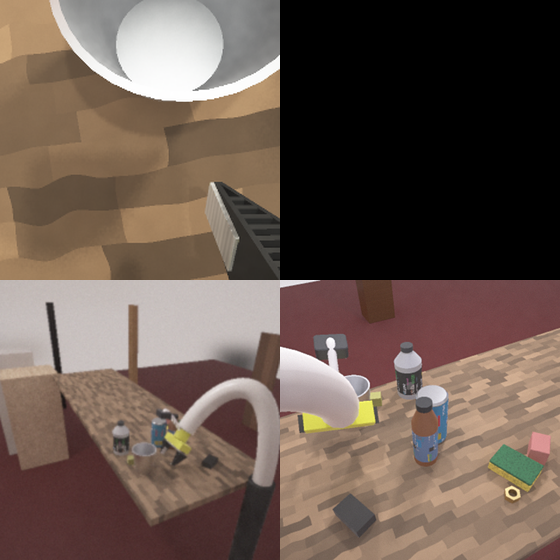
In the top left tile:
1. How far would I have to move to get from pixel [235, 232] to pixel [182, 269] in a straight line? Use inches. A rough figure will do.
3
2. the depth at pixel [13, 221]? Use inches. A rough figure will do.
9
3. Camera-to-pixel [199, 103] range? Use inches. A rough figure will do.
9
4. How far back from the lens is pixel [10, 214]? Use inches. A rough figure will do.
9
